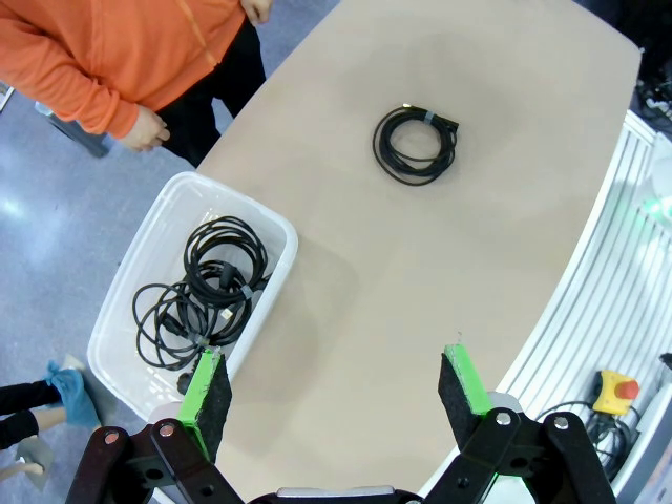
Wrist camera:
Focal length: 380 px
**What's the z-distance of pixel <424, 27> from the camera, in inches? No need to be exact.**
About 24 in.

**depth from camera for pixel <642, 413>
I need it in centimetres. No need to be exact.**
Somewhere near 59 cm.

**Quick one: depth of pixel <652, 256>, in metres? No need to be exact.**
Its depth is about 0.64 m.

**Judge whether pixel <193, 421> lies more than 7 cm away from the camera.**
yep

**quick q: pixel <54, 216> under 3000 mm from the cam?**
yep

